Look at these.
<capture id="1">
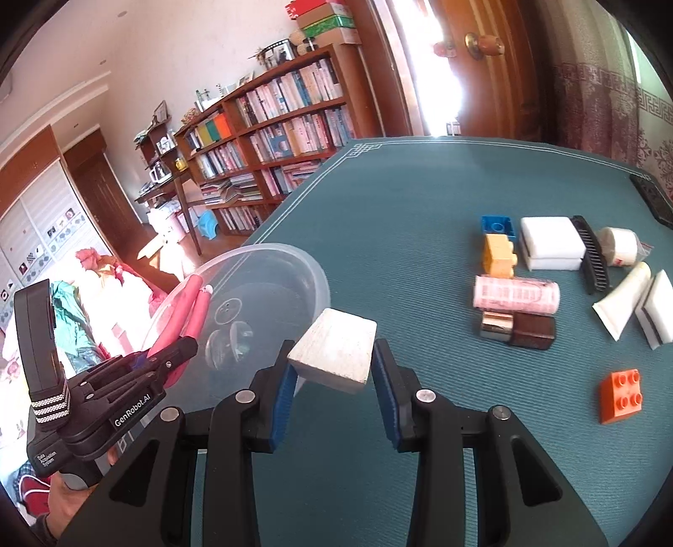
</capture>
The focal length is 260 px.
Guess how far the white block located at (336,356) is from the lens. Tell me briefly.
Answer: Roughly 10.0 cm from the viewpoint.
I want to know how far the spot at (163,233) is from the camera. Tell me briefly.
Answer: Looks like 259.8 cm.
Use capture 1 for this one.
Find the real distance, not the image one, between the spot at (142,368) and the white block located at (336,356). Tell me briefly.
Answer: roughly 14.1 cm
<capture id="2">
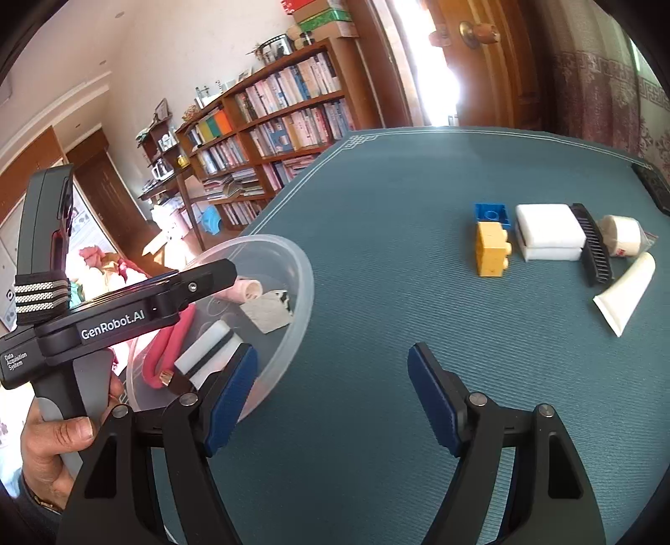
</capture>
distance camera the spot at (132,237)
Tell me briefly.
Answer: The camera is 332.7 cm from the spot at (132,237).
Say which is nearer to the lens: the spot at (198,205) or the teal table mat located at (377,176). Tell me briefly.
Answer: That would be the teal table mat located at (377,176).
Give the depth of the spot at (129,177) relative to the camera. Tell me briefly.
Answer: The camera is 338.4 cm from the spot at (129,177).
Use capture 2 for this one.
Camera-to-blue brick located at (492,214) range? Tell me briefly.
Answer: I'd say 19.2 cm.
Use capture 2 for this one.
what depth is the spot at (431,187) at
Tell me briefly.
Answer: Maybe 28.4 cm.
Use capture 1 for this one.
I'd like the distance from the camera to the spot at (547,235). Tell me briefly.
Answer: Depth: 16.4 cm.
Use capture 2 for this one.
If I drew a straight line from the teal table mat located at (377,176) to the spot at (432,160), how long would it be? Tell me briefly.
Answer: roughly 9.0 cm
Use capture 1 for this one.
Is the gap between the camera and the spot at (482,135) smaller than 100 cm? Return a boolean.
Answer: True
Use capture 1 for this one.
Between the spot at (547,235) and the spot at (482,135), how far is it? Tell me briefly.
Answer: The distance is about 44.9 cm.
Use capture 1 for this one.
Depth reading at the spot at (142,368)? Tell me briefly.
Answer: 13.5 cm, roughly.
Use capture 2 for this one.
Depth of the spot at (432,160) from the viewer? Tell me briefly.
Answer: Approximately 33.3 cm.
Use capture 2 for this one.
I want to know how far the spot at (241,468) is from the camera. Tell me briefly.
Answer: Somewhere near 13.3 cm.
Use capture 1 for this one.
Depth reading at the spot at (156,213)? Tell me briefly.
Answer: Looks like 240.6 cm.
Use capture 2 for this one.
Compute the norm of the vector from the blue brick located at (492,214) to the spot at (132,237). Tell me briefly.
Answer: 472.4 cm
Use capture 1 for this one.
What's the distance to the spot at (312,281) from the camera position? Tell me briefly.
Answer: I'd say 21.2 cm.
